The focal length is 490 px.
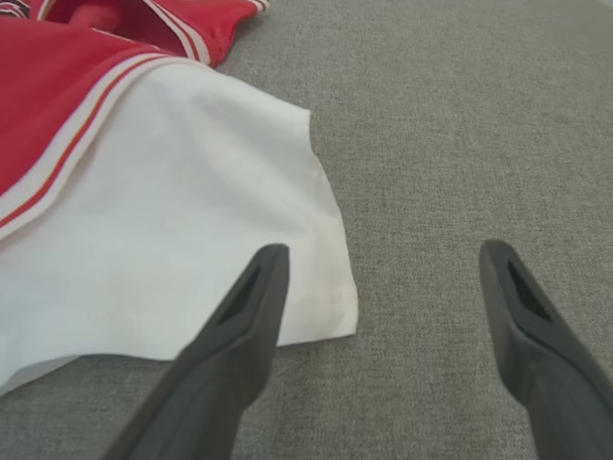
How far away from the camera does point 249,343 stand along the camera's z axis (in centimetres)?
8.5

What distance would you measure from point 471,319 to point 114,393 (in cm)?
11.7

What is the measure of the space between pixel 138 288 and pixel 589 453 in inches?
5.64

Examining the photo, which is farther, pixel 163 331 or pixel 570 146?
pixel 570 146

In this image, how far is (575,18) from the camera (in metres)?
0.331

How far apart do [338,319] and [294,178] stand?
4.9 centimetres

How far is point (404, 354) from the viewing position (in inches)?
6.42

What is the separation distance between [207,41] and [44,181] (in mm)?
112

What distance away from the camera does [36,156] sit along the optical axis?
18.4cm

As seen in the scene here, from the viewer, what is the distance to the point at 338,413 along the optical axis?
15.5 centimetres

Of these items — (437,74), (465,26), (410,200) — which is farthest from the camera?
(465,26)

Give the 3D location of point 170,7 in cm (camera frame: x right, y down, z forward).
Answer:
(-6.8, -11.2, 25.6)

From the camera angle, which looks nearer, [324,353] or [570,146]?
[324,353]

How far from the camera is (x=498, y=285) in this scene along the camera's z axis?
0.293 ft

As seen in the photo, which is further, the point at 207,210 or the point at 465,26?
the point at 465,26

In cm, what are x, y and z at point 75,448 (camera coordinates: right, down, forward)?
(-6.4, 6.1, 15.3)

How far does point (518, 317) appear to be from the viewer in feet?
0.266

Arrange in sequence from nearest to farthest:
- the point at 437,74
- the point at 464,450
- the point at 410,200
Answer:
1. the point at 464,450
2. the point at 410,200
3. the point at 437,74

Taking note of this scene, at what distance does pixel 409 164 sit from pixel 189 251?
0.099 m

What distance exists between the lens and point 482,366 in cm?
15.9

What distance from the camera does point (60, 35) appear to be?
7.81 inches

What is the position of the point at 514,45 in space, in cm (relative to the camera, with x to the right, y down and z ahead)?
(13.2, -11.8, 28.9)

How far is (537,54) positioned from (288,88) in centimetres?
16.4
